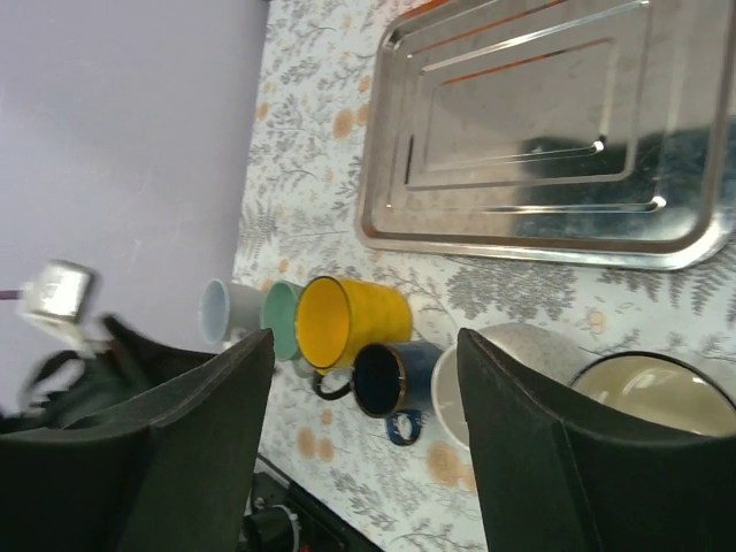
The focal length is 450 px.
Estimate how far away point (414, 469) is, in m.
0.441
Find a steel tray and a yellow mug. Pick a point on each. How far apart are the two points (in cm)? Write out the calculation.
Steel tray: at (564, 129), depth: about 35.8 cm
Yellow mug: at (376, 315), depth: about 42.7 cm
Gap in the image plane: about 21.4 cm
Depth gap = 42.7 - 35.8 = 6.9 cm
Straight-line distance = sqrt(gap in the image plane^2 + depth gap^2) = sqrt(21.4^2 + 6.9^2) = 22.5 cm
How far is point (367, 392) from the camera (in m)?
0.398
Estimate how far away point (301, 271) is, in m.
0.609
